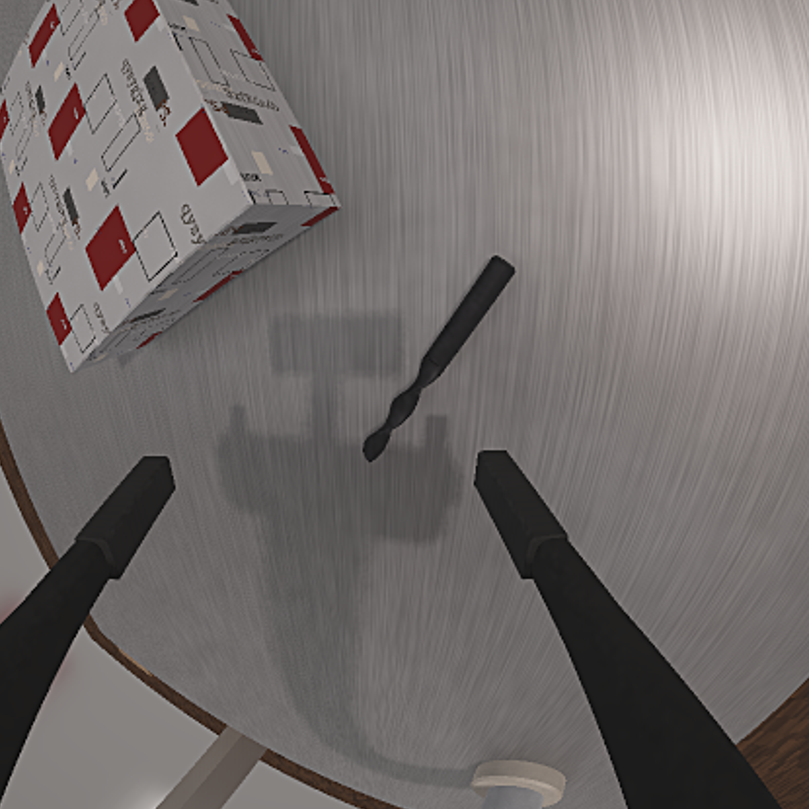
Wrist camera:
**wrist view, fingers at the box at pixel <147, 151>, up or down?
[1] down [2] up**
2

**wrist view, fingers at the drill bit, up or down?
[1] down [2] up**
2

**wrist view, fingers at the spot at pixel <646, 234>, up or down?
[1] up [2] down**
1

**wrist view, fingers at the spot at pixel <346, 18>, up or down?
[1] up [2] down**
1

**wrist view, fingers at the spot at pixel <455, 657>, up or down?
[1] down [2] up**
1

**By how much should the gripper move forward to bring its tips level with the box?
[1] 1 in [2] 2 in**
2

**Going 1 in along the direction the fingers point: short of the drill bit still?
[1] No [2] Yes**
2

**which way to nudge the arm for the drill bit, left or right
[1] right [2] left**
1

